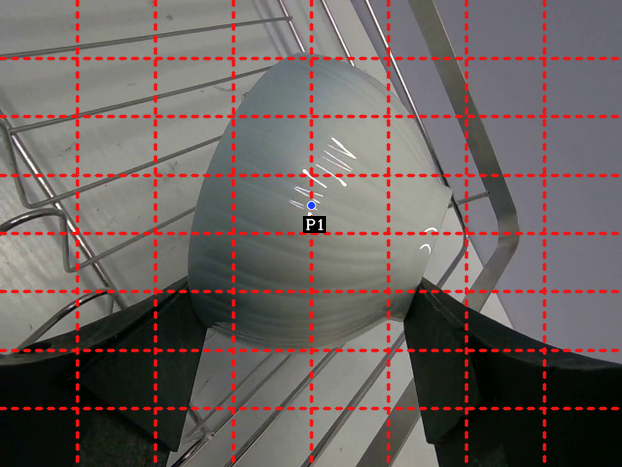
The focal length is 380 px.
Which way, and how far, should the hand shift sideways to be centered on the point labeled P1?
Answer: My estimate is 0.4cm to the right.
